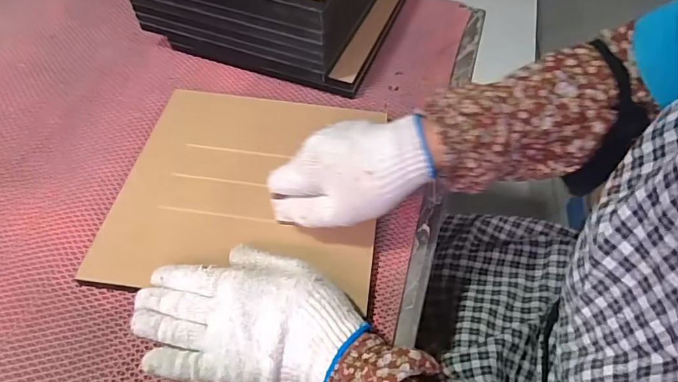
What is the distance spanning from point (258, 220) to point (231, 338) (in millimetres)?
125

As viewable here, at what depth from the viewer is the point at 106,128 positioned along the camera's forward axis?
0.50m

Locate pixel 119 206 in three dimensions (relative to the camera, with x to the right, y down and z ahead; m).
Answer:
(-0.201, 0.015, 0.421)

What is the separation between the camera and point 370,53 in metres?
0.58

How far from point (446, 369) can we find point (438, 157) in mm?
208

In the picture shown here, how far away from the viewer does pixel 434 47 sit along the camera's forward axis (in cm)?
59.5

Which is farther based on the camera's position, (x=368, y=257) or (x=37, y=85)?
(x=37, y=85)

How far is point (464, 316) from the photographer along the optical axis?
1.549 feet

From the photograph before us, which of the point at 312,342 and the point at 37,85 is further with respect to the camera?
the point at 37,85

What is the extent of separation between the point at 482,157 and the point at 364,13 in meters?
0.32

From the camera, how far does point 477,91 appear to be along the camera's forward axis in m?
0.36

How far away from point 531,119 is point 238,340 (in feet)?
0.91

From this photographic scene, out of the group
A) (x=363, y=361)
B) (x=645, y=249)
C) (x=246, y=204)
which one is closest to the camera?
(x=645, y=249)

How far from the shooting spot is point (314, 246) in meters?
0.41

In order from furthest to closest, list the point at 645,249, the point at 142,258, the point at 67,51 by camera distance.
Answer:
the point at 67,51
the point at 142,258
the point at 645,249

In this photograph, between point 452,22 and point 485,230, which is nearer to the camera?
point 485,230

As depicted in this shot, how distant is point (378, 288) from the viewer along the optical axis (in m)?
0.39

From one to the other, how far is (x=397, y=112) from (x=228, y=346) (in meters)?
0.32

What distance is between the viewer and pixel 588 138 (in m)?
0.36

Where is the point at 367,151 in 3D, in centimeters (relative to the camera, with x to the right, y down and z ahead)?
(2.3, -3.0, 35.5)

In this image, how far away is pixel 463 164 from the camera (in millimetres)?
353

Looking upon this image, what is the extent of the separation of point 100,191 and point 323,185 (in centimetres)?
24.2

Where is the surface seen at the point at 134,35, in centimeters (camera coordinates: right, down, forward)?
(-26.1, -19.8, 59.5)
